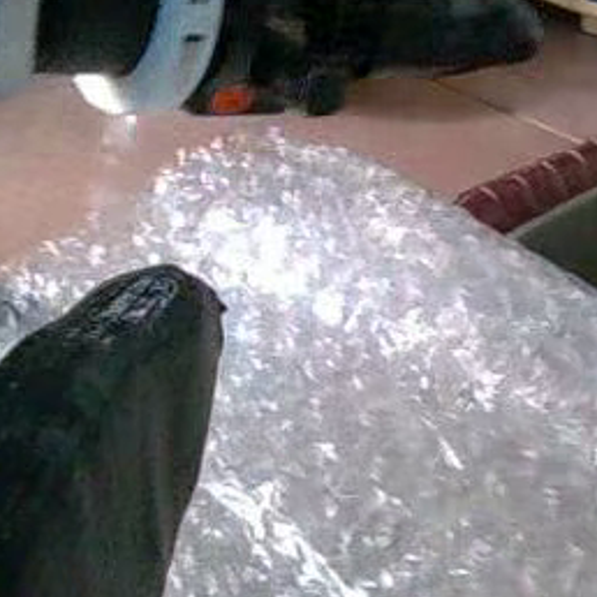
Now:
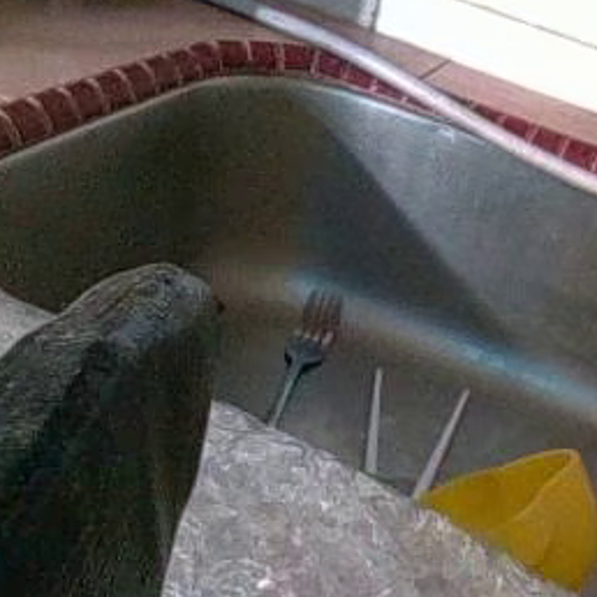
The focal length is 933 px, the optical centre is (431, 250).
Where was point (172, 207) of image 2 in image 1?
out of view
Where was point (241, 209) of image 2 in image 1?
out of view
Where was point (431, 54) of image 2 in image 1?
out of view
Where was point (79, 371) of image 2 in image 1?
on the gripper
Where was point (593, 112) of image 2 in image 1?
out of view
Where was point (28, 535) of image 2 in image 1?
on the gripper
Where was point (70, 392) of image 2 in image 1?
on the gripper
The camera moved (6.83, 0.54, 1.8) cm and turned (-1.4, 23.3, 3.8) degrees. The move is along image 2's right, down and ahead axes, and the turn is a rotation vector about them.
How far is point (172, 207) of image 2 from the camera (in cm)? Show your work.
Match in image 1: out of view, so can't triangulate
Depth by eye: about 50.0 cm
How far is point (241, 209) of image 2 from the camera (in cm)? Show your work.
Match in image 1: out of view, so can't triangulate
Depth by eye: about 54.1 cm
